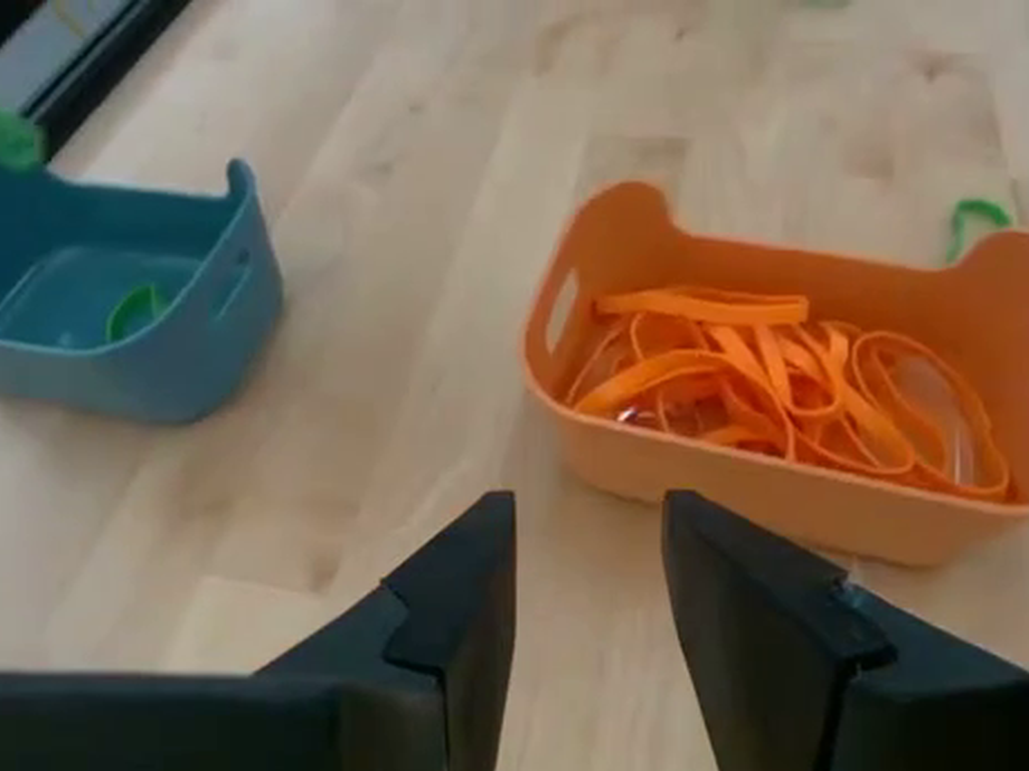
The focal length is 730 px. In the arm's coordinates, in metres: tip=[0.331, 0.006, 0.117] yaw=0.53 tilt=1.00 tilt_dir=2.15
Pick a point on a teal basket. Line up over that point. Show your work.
Teal basket: pixel (3, 269)
Spot straight below the gripper: (596, 732)
Offset right in the picture ≈ -0.256 m
Offset up in the picture ≈ 0.196 m
Picture right, in the arm's axes = (cos(yaw), sin(yaw)) = (cos(0.53), sin(0.53)) = (0.863, 0.506)
Picture up, in the arm's axes = (-sin(yaw), cos(yaw)) = (-0.506, 0.863)
Move = offset right × picture right + offset up × picture up = -0.256 × (0.863, 0.506) + 0.196 × (-0.506, 0.863) = (-0.320, 0.040) m
Goal = tip + move = (0.331, 0.006) + (-0.320, 0.040) = (0.011, 0.046) m
Distance to move = √((-0.320)² + 0.040²) = 0.322 m
Lined up before the move (within 0.02 m)? 0.322 ≥ 0.02, so no
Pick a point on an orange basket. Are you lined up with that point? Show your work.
Orange basket: pixel (996, 311)
Spot straight below the gripper: (596, 732)
Offset right in the picture ≈ 0.134 m
Offset up in the picture ≈ 0.112 m
Picture right, in the arm's axes = (cos(yaw), sin(yaw)) = (cos(0.53), sin(0.53)) = (0.863, 0.506)
Picture up, in the arm's axes = (-sin(yaw), cos(yaw)) = (-0.506, 0.863)
Move = offset right × picture right + offset up × picture up = 0.134 × (0.863, 0.506) + 0.112 × (-0.506, 0.863) = (0.059, 0.164) m
Goal = tip + move = (0.331, 0.006) + (0.059, 0.164) = (0.390, 0.170) m
Distance to move = √(0.059² + 0.164²) = 0.174 m
Lined up (within 0.02 m)? 0.174 ≥ 0.02, so no
